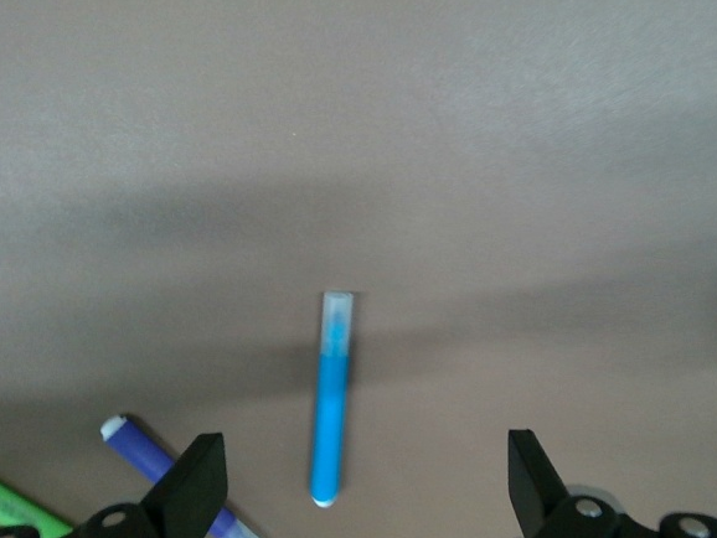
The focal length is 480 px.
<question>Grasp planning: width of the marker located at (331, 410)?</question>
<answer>Probably around 0.7 in.</answer>
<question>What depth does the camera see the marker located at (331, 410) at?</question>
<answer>It's 10.8 in away.</answer>
